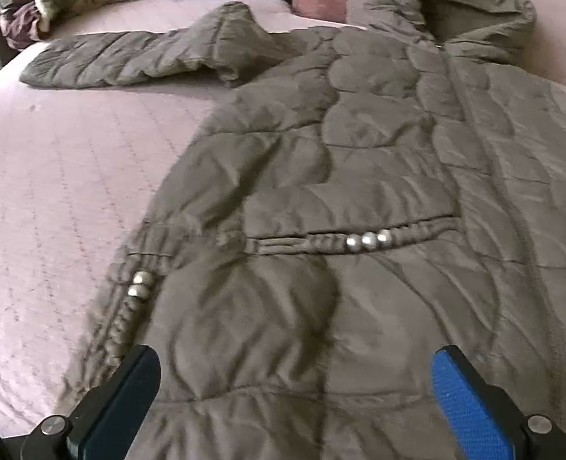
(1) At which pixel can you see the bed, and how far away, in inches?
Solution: (7, 221), 9.7 inches
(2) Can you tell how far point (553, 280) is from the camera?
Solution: 7.2 inches
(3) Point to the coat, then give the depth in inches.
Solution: (357, 209), 7.9 inches
